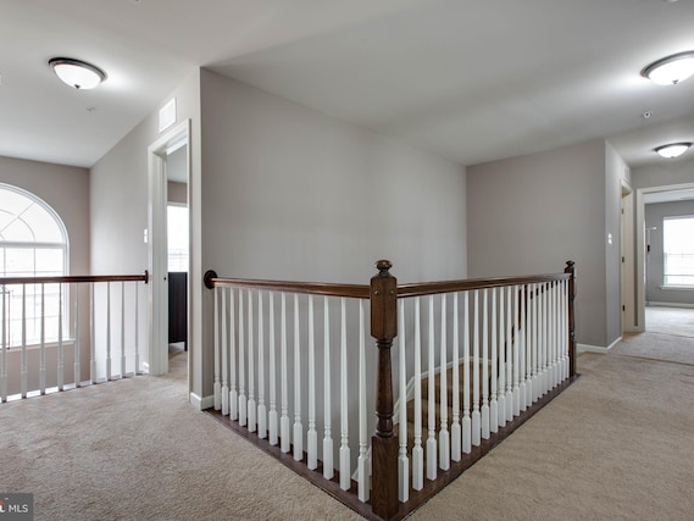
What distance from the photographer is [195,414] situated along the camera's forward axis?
245 centimetres

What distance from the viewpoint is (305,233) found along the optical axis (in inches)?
127

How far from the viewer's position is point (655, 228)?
877cm

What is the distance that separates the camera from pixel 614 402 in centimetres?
276

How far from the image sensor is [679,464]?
1917 mm

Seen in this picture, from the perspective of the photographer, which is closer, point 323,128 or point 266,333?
point 266,333

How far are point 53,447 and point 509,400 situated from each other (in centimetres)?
267

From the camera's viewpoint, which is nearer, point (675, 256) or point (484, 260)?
point (484, 260)

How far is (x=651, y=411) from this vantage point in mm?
2573

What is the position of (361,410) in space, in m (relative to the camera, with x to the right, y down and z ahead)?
(0.06, 0.64, 1.57)

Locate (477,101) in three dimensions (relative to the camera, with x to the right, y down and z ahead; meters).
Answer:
(1.14, -1.39, 3.25)

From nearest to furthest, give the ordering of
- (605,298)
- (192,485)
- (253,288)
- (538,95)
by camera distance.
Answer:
(192,485)
(253,288)
(538,95)
(605,298)

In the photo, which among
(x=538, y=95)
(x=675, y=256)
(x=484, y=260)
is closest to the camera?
(x=538, y=95)

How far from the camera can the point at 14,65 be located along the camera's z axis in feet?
8.16

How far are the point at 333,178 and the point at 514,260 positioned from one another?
2916 mm

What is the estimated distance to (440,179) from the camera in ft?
16.4

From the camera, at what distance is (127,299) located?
3817 mm

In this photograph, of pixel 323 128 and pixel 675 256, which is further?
pixel 675 256

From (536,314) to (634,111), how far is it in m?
2.31

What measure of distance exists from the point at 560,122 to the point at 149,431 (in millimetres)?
4395

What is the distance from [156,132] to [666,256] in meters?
10.6

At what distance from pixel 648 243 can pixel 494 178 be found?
636 centimetres

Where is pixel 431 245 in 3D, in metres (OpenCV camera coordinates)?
(1.09, -0.19, 4.80)
